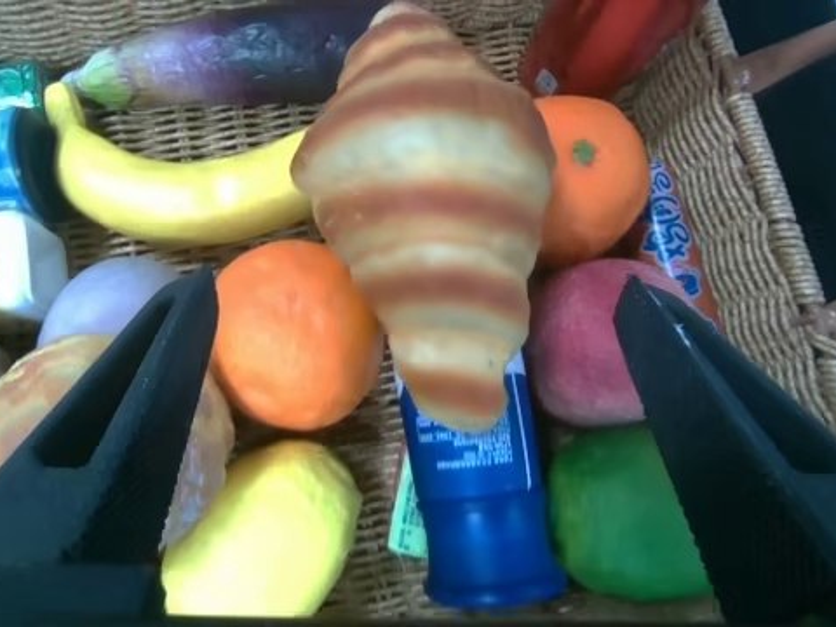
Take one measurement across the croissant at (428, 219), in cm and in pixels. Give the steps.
Actual size ≈ 7.3 cm
Endpoints: (347, 265), (551, 152)
Size in the image = √((551 - 347)² + (265 - 152)²) = 233 px
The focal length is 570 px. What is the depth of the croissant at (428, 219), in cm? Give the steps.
Distance from the camera = focal length × actual size / size in the image = 570 × 7.3 / 233 = 17.9 cm
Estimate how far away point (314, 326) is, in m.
0.19
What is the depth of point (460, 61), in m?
0.17
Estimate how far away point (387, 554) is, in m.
0.25
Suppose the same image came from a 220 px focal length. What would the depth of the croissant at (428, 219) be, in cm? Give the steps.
Distance from the camera = focal length × actual size / size in the image = 220 × 7.3 / 233 = 6.9 cm
